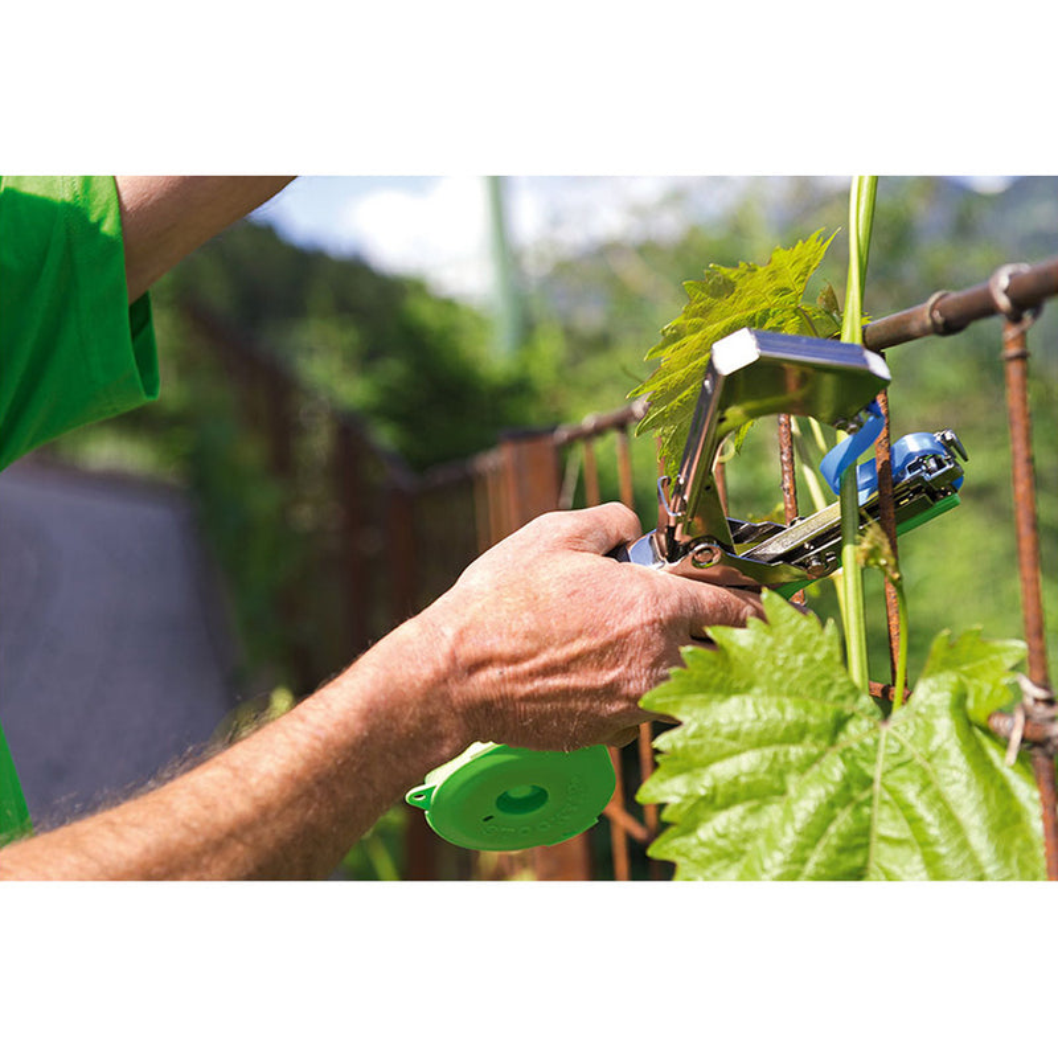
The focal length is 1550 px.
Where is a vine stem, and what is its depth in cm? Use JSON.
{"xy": [851, 489], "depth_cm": 49.8}
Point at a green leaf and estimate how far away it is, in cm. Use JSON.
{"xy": [837, 763], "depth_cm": 45.8}
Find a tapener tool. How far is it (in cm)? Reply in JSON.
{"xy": [708, 556], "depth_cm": 53.6}
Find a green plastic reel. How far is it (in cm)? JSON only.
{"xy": [516, 795], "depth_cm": 59.2}
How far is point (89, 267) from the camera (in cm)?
77.4
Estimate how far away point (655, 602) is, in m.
0.528
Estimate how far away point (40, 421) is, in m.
0.798
